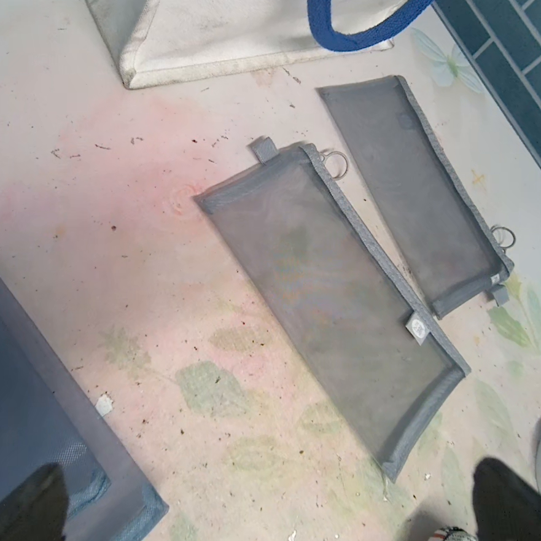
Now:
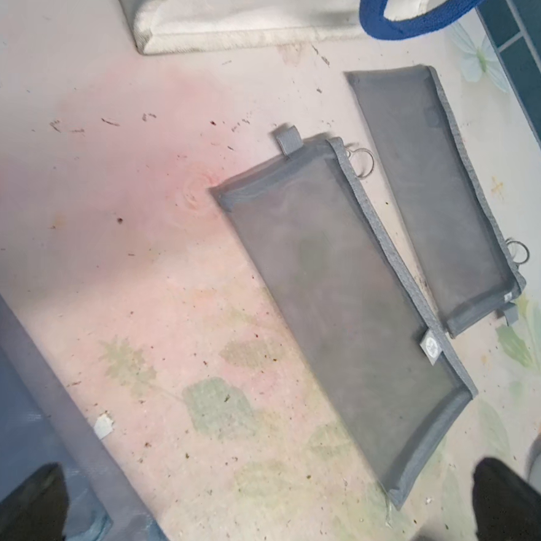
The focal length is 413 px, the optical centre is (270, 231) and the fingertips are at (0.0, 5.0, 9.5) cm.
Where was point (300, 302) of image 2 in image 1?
[284, 292]
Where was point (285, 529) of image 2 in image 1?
[280, 501]
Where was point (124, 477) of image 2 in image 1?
[124, 449]
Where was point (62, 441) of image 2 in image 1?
[67, 416]
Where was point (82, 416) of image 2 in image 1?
[85, 396]
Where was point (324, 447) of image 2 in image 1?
[315, 424]
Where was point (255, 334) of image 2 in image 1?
[242, 322]
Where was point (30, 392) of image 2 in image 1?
[39, 374]
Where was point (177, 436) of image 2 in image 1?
[172, 414]
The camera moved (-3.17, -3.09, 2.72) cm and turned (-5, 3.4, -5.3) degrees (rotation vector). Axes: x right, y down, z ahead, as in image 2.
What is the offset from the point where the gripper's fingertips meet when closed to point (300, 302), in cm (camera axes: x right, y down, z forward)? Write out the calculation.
Match in image 1: (284, 292)
Lens distortion: small
Corrected for the turn = (284, 292) rotated by (5, -3.4, 5.3) degrees = (256, 255)
Parallax in y = 255 − 302 = -47 px
Pixels from centre = 255 − 231 = 24 px
Depth = (focal length × move down − pixels from centre × move ahead) / parallax = (413 × (-3.09) − 24 × 2.72) / (-47) = (-1276.17 − 65.28) / (-47) = -1341.45 / (-47) = 28.5 cm
Right of the camera ≈ 2.1 cm
Down from the camera ≈ 4.6 cm
Offset = (right, down, depth) − fingertips = (2.1, 4.6, 28.5) − (0.0, 5.0, 9.5) = (2.1, -0.4, 19.0) cm
Between the fingers? no
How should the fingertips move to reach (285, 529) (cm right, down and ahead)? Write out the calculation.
Match in image 1: (280, 501)
Lens distortion: small
Corrected for the turn = (280, 501) rotated by (5, -3.4, 5.3) degrees = (233, 451)
Parallax in y = 451 − 529 = -78 px
Pixels from centre = 451 − 231 = 220 px
Depth = (focal length × move down − pixels from centre × move ahead) / parallax = (413 × (-3.09) − 220 × 2.72) / (-78) = (-1276.17 − 598.4) / (-78) = -1874.57 / (-78) = 24.0 cm
Right of the camera ≈ 0.9 cm
Down from the camera ≈ 16.1 cm
Offset = (right, down, depth) − fingertips = (0.9, 16.1, 24.0) − (0.0, 5.0, 9.5) = (0.9, 11.1, 14.5) cm
Between the fingers? no
